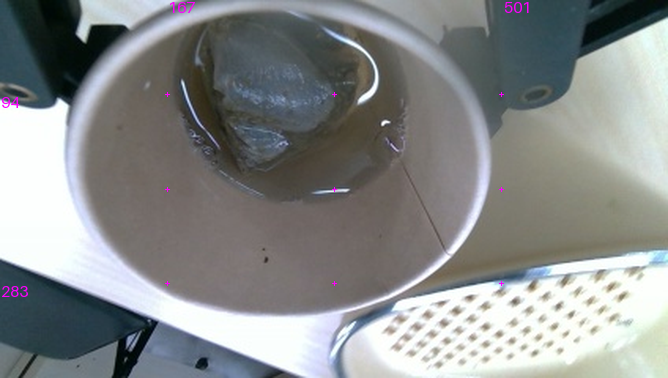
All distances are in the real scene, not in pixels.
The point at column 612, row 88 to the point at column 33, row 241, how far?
roughly 16.6 inches
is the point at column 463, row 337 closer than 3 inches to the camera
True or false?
false
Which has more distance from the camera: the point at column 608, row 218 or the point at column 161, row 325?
the point at column 161, row 325
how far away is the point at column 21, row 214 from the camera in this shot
roughly 10.1 inches
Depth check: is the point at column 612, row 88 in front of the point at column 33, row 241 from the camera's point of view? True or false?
true
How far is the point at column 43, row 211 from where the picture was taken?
roughly 10.0 inches
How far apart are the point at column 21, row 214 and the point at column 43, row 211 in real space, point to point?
roughly 0.7 inches
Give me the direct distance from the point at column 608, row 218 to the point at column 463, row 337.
roughly 3.8 inches
